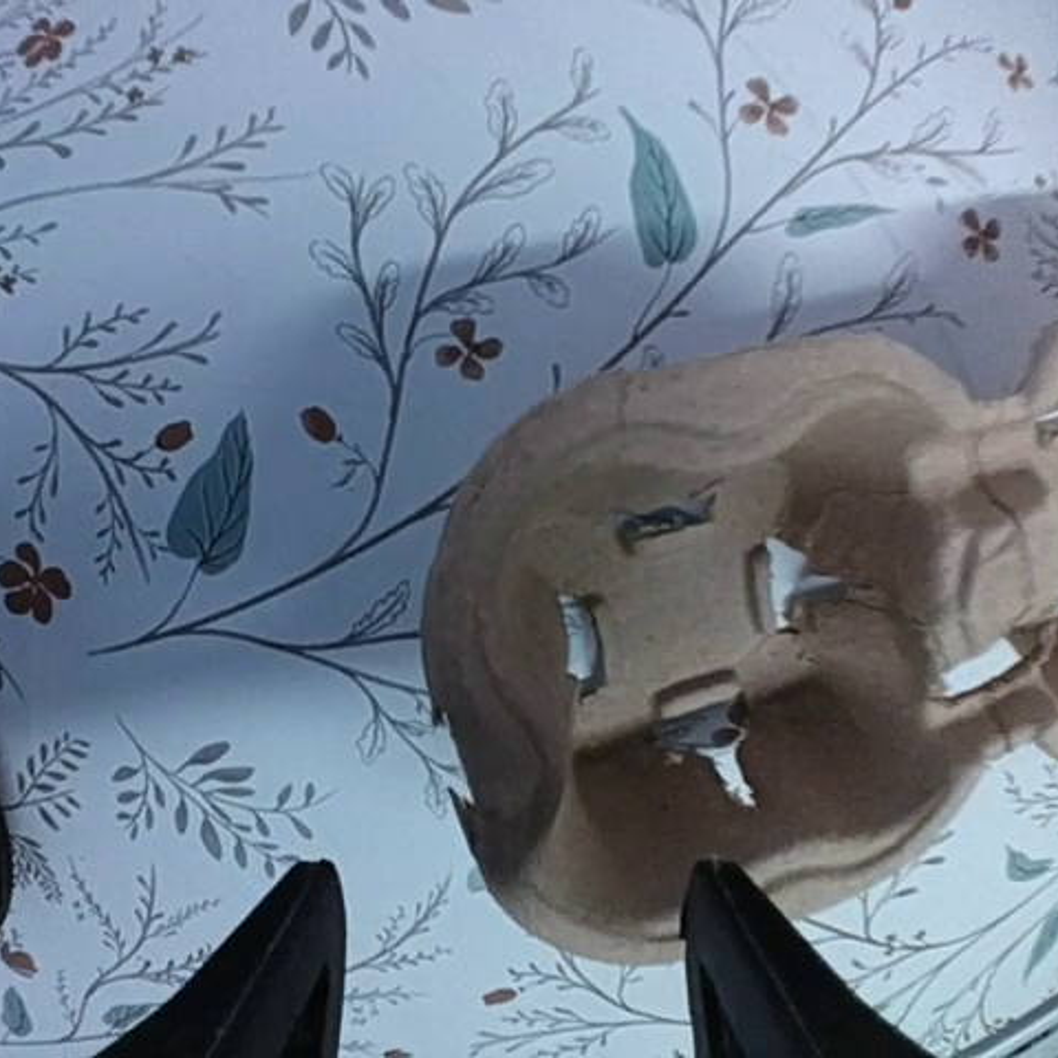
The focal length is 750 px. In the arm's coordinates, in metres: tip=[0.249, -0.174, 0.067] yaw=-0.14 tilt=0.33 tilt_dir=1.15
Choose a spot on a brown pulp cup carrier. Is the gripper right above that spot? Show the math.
Brown pulp cup carrier: at (957, 519)
Where the gripper would land: (507, 843)
Offset right in the image ≈ 0.081 m
Offset up in the image ≈ 0.048 m
Image right, in the arm's axes = (cos(yaw), sin(yaw)) = (cos(-0.14), sin(-0.14)) = (0.990, -0.140)
Image up, in the arm's axes = (-sin(yaw), cos(yaw)) = (0.140, 0.990)
Move = offset right × image right + offset up × image up = 0.081 × (0.990, -0.140) + 0.048 × (0.140, 0.990) = (0.087, 0.036) m
Goal = tip + move = (0.249, -0.174) + (0.087, 0.036) = (0.336, -0.138) m
Length of the move = √(0.087² + 0.036²) = 0.094 m
Lined up (within 0.02 m)? 0.094 ≥ 0.02, so no
